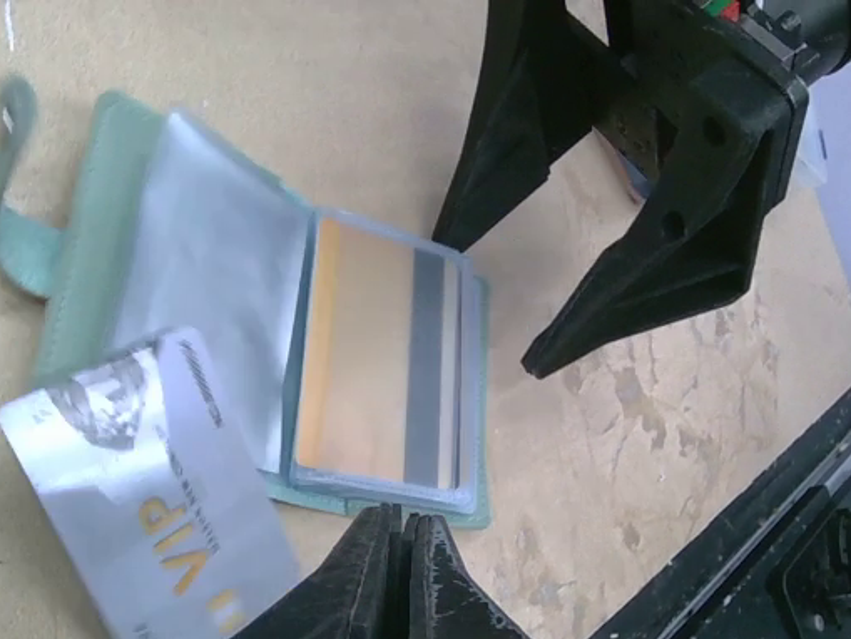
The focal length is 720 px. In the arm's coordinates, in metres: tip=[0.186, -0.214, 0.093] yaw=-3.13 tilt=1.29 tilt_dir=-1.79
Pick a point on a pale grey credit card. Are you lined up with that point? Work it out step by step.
Pale grey credit card: pixel (124, 439)
Spot straight below the gripper: (244, 565)
Error right in the image ~ -0.043 m
Error up in the image ~ 0.022 m
Image right, in the arm's axes = (cos(yaw), sin(yaw)) = (cos(-3.13), sin(-3.13)) = (-1.000, -0.012)
Image up, in the arm's axes = (-sin(yaw), cos(yaw)) = (0.012, -1.000)
Move = error right * image right + error up * image up = -0.043 * (-1.000, -0.012) + 0.022 * (0.012, -1.000) = (0.043, -0.021) m
New position = tip + move = (0.186, -0.214) + (0.043, -0.021) = (0.229, -0.235) m
Length of the move = sqrt(0.043**2 + (-0.021)**2) = 0.048 m
Lined up (within 0.02 m)? 0.048 >= 0.02, so no
